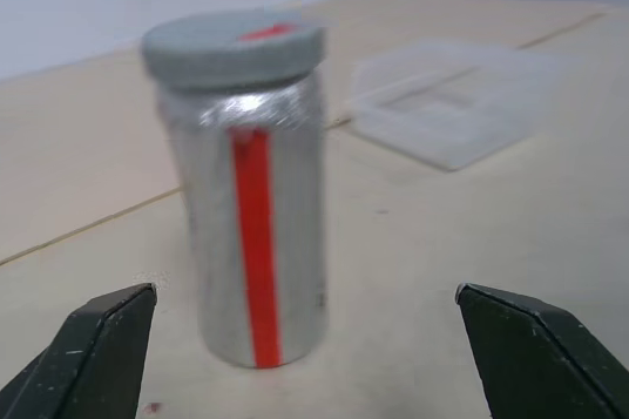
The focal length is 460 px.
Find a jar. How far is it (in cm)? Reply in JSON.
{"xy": [254, 214], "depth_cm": 12.8}
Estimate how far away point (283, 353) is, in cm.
16.4
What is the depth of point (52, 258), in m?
0.23
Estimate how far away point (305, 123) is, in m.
0.12
